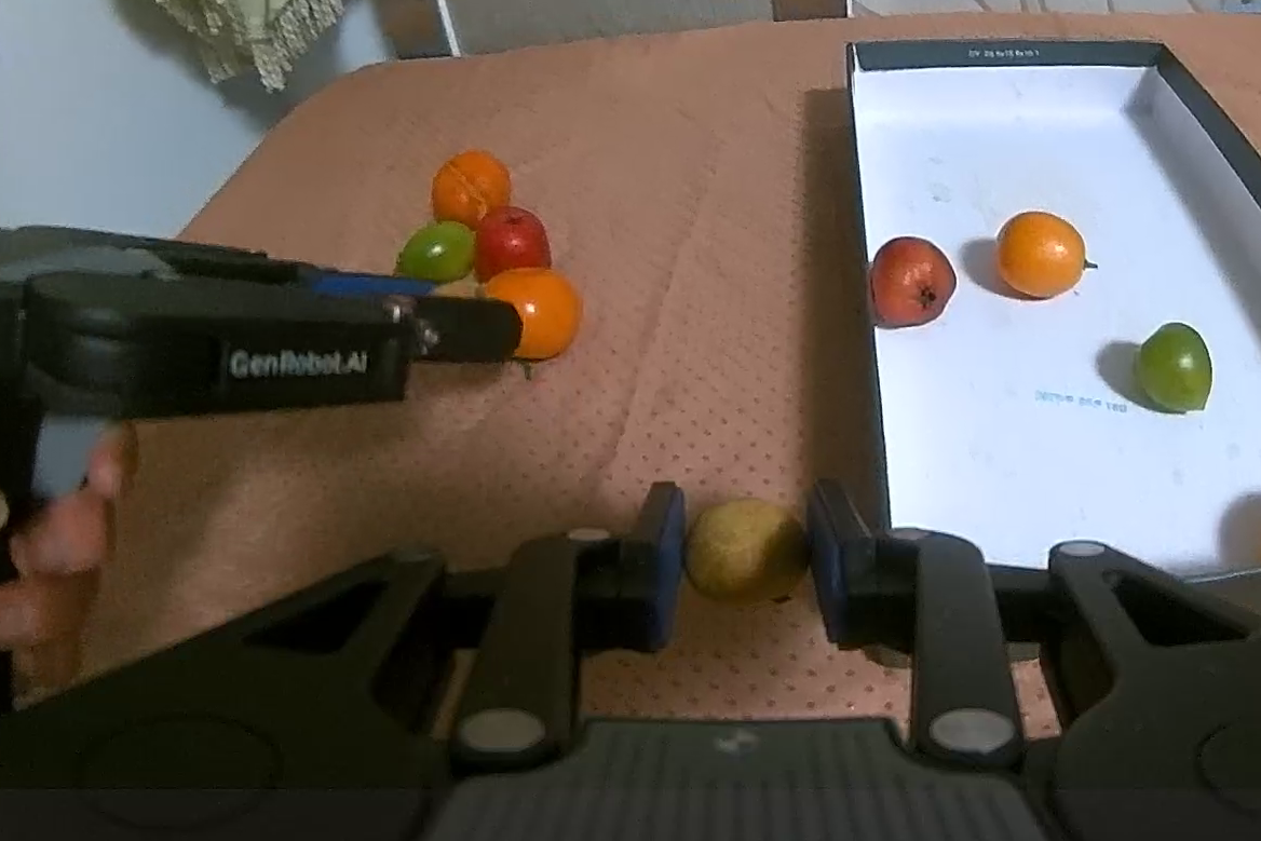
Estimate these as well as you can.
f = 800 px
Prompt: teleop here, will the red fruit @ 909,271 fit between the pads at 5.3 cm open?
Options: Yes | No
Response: Yes

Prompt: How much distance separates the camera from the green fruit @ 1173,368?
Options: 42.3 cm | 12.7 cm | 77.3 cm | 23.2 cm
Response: 23.2 cm

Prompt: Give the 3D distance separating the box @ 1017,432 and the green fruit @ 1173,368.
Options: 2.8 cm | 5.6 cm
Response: 5.6 cm

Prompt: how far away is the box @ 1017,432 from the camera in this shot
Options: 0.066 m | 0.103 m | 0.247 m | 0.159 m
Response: 0.247 m

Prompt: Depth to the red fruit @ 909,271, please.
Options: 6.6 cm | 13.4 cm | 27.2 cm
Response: 27.2 cm

